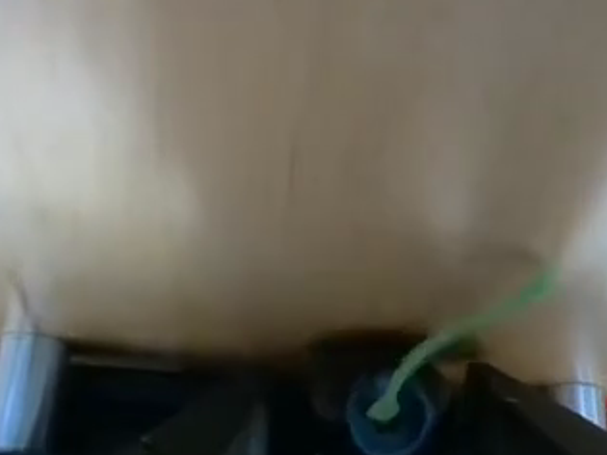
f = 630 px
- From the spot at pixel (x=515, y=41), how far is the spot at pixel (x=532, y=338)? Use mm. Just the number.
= 65
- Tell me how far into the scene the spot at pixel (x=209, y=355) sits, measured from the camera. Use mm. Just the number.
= 116
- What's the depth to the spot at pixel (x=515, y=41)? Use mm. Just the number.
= 50
